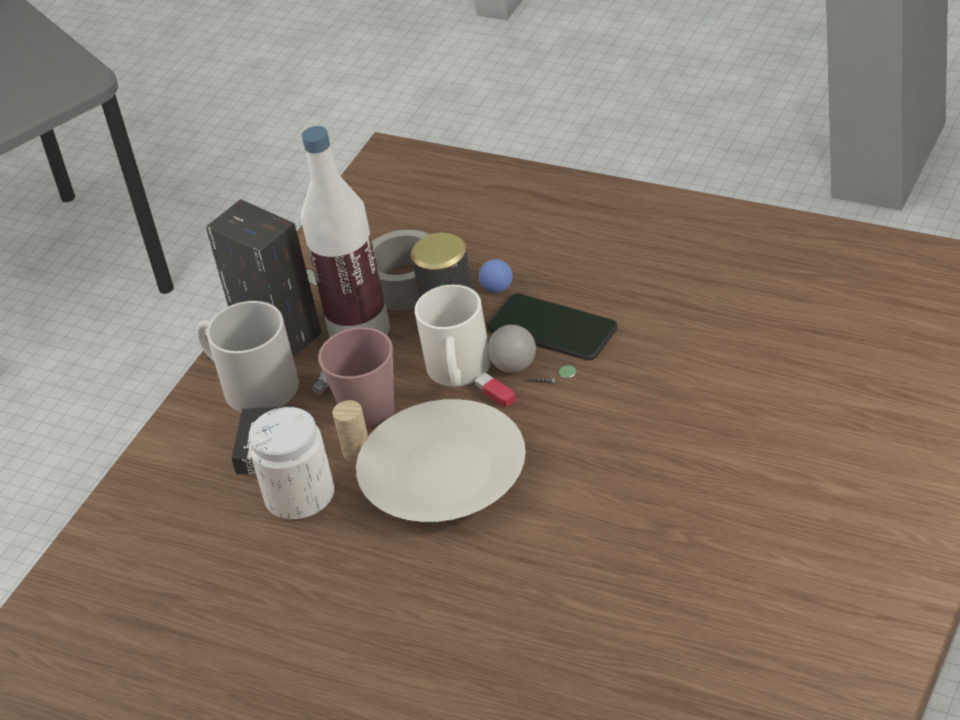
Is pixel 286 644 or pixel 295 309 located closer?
pixel 286 644

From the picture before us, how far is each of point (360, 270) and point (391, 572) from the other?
395 millimetres

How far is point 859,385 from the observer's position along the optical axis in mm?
2433

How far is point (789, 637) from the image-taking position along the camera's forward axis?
2177 millimetres

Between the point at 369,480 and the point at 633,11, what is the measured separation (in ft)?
7.00

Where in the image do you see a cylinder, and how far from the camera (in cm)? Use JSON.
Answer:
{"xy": [350, 428], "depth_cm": 241.5}

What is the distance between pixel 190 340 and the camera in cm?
373.7

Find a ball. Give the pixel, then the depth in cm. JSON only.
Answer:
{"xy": [495, 276], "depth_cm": 260.8}

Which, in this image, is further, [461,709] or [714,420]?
[714,420]

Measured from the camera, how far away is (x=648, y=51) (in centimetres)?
419.9

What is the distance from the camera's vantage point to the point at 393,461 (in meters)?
2.43

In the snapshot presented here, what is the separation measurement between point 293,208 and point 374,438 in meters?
1.60

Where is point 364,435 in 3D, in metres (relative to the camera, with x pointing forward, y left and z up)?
(2.434, 0.132, -0.086)

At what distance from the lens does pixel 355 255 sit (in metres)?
2.50

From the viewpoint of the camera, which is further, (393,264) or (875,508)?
(393,264)

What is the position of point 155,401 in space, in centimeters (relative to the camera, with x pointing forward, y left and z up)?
(363.1, 55.5, -7.1)

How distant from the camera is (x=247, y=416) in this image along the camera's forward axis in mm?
2491

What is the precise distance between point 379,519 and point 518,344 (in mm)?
275

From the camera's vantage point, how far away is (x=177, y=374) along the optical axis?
3675 millimetres
